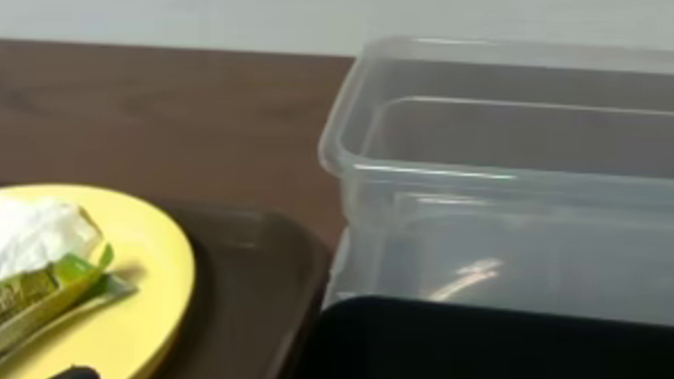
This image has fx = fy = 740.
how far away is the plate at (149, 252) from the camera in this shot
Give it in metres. 0.383 metres
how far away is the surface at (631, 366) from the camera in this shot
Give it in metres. 0.283 metres
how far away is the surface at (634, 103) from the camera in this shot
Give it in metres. 0.366 metres
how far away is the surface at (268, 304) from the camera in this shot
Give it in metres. 0.366 metres
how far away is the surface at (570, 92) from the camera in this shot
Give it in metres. 0.370 metres
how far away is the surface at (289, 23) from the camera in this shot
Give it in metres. 0.617 metres
